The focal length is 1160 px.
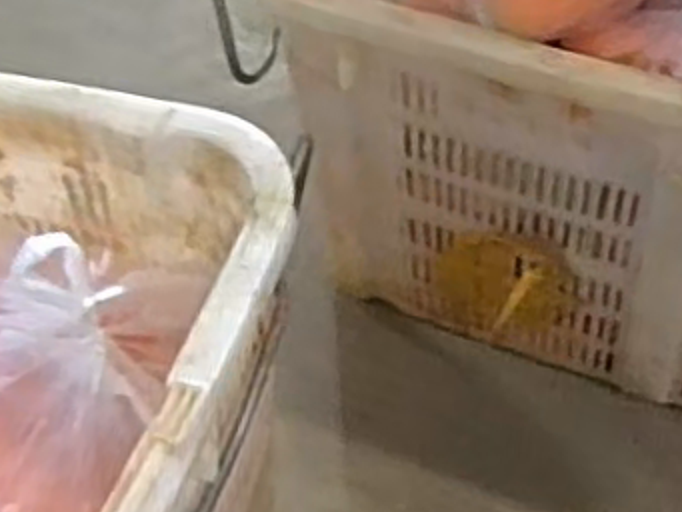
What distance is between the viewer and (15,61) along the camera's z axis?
142.3 cm

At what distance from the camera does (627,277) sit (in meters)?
0.80

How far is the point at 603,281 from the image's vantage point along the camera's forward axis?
0.81 m

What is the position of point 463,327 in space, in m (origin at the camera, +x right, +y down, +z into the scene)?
(0.098, 0.057, 0.933)

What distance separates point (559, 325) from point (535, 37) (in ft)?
0.89

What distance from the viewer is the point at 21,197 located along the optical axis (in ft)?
2.43

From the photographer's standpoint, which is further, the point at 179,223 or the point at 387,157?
the point at 387,157

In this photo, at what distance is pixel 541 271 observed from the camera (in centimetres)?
84.9

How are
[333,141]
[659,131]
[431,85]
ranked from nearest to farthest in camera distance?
[659,131] → [431,85] → [333,141]

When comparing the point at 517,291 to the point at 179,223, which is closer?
the point at 179,223

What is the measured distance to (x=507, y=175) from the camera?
79.7cm

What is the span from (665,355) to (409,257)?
0.690 ft

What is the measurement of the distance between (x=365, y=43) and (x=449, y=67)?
5.9 cm

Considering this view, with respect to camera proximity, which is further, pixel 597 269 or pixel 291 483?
pixel 291 483

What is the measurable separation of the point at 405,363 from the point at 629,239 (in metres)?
0.28

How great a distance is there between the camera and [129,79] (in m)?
1.34

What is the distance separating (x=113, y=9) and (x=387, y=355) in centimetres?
64.3

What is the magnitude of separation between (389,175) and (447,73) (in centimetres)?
12.4

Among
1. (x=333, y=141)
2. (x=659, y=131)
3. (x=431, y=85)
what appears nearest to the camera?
(x=659, y=131)

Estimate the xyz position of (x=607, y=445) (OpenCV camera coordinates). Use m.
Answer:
(0.214, 0.152, 0.928)

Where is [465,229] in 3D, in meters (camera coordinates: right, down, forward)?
(0.092, -0.020, 0.854)

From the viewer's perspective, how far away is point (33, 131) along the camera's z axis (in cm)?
68.5

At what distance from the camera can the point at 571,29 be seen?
696 mm
